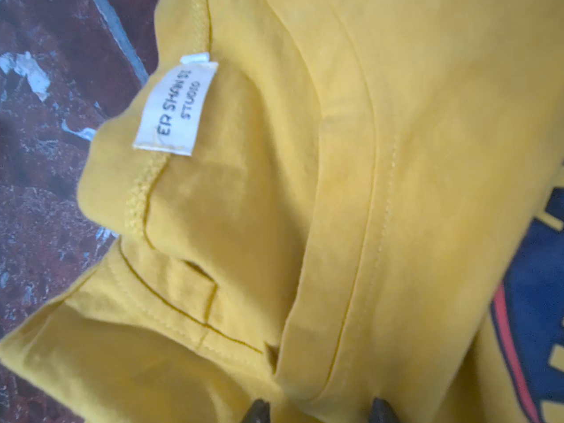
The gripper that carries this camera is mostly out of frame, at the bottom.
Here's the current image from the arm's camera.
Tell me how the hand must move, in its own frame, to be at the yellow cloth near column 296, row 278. 0.006 m left, then 0.031 m up, then 0.026 m forward.
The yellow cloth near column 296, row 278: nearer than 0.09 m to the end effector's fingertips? Yes.
